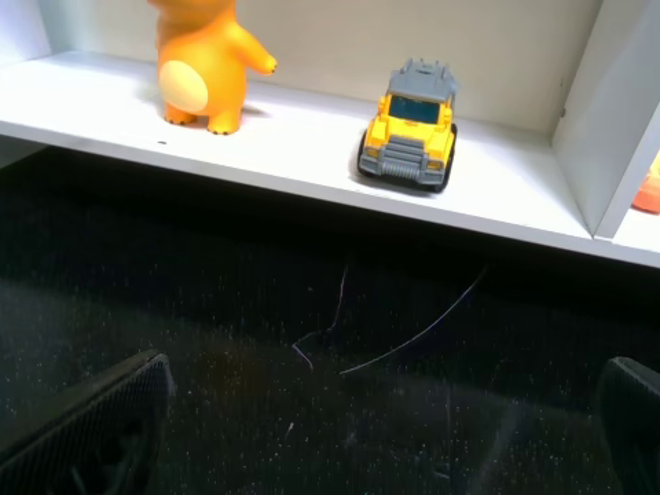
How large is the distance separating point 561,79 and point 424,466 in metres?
0.351

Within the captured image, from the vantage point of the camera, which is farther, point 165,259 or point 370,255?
point 370,255

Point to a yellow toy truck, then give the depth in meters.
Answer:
[410, 124], 0.282 meters

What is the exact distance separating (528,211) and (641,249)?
7.3 cm

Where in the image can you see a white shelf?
(283, 173)

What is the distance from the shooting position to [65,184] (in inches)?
18.14

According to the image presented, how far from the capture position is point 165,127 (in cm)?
35.3

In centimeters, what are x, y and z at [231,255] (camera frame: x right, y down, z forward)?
(-8.4, 0.7, 38.9)

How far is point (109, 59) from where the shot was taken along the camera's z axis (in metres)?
0.485

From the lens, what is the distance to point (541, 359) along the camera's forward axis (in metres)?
0.315

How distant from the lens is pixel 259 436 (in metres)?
0.251

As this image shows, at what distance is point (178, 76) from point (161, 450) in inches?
9.55

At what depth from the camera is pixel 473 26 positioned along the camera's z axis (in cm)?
39.0

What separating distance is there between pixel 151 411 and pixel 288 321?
232mm

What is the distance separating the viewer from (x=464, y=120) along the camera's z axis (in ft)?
1.416

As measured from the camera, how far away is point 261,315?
0.331 metres

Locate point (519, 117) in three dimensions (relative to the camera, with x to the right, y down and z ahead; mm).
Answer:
(184, -126, 422)

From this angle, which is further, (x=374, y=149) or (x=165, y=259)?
(x=165, y=259)

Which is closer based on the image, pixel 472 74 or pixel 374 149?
pixel 374 149
